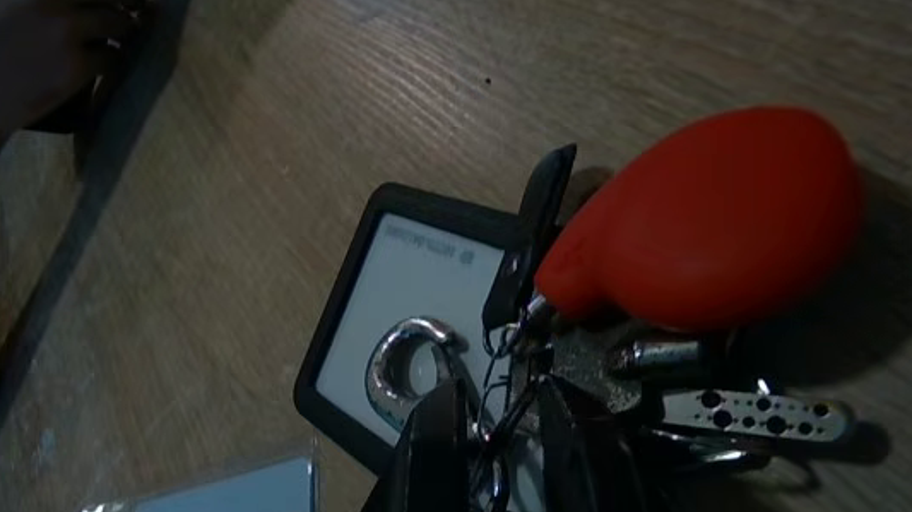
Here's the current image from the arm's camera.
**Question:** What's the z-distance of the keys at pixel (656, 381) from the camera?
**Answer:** About 10.7 centimeters

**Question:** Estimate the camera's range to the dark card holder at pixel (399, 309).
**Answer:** About 16.5 centimeters

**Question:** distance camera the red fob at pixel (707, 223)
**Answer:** About 9.1 centimeters

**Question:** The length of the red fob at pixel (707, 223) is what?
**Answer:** About 4.8 centimeters

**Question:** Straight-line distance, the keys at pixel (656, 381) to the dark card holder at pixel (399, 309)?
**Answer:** About 7.4 centimeters

